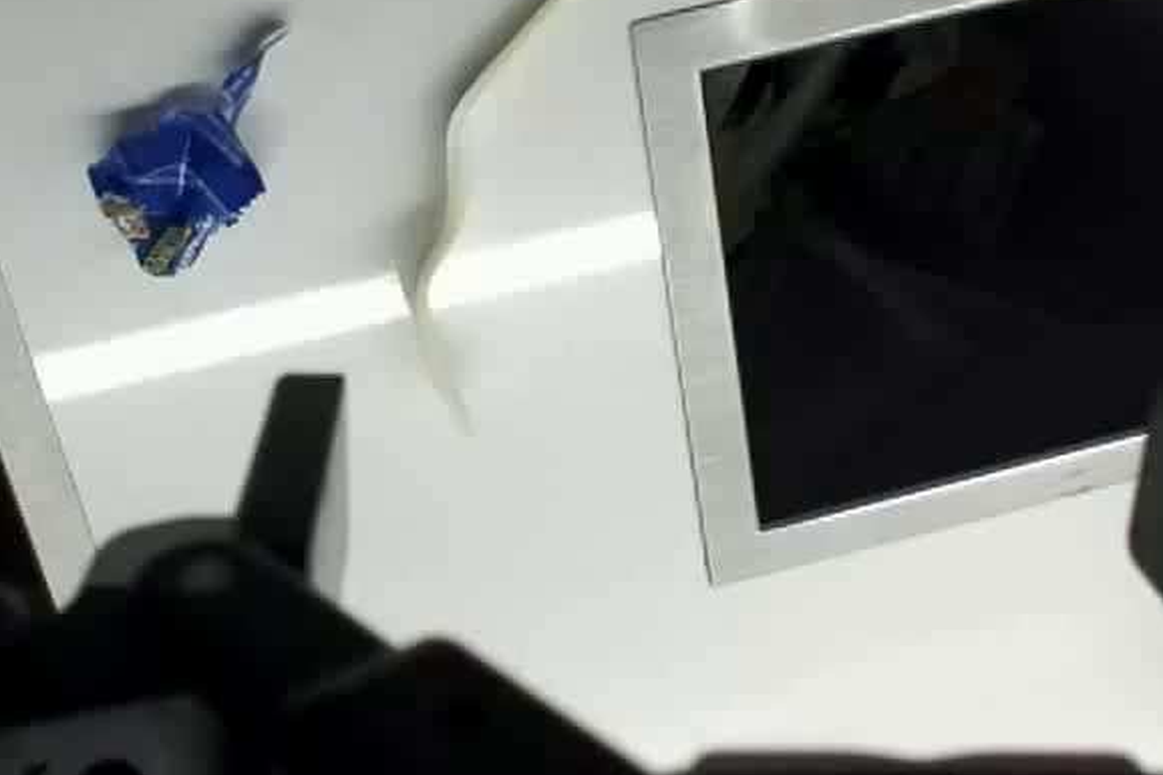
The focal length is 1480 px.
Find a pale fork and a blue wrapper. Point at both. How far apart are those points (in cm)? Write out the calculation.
Pale fork: pixel (457, 137), depth ≈ 40.0 cm
Blue wrapper: pixel (180, 180), depth ≈ 39.3 cm
Offset across the image ≈ 7.5 cm
Depth offset = 40.0 − 39.3 = 0.7 cm
Total distance = √(offset across the image² + depth offset²) = √(7.5² + 0.7²) = 7.5 cm
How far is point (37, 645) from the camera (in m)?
0.11
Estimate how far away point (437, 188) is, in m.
0.41
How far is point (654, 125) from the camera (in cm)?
41.5
